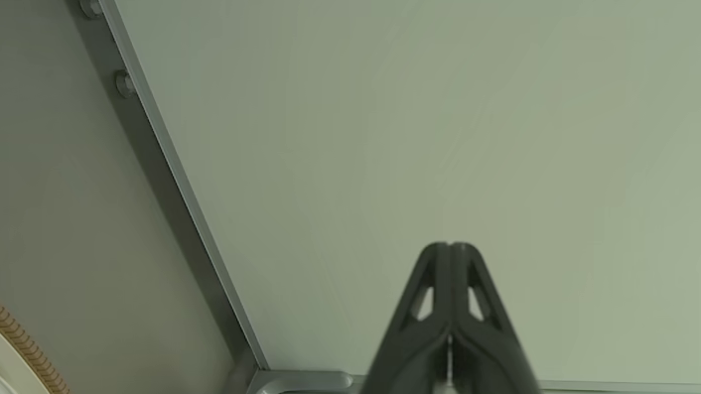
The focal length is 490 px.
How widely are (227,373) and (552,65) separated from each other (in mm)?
794

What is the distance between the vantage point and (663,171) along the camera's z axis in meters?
0.546

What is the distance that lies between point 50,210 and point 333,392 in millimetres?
579

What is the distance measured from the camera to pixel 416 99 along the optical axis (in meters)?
0.583

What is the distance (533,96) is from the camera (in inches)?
21.41

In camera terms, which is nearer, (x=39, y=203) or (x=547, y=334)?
(x=39, y=203)

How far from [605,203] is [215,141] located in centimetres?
52.0

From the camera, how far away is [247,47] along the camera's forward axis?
1.974 ft

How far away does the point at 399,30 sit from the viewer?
1.788ft

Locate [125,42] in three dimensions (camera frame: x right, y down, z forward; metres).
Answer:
(-0.262, -0.183, 0.638)

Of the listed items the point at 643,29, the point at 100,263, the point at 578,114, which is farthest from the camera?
the point at 100,263

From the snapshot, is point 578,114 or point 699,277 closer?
point 578,114

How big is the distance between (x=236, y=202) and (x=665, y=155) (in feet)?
1.895

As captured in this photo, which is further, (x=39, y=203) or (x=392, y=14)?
(x=39, y=203)

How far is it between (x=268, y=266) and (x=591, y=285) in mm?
500

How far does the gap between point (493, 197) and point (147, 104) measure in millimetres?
464

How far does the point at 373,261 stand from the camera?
739 mm

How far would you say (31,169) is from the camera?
59.8 cm

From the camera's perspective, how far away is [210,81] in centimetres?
63.9

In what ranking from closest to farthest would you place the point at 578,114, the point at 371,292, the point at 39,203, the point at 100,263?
the point at 578,114
the point at 39,203
the point at 100,263
the point at 371,292

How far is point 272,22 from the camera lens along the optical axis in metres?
0.578

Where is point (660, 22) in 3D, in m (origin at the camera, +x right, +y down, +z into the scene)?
(0.319, -0.183, 0.463)

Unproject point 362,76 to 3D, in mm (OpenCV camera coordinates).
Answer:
(18, -141, 585)
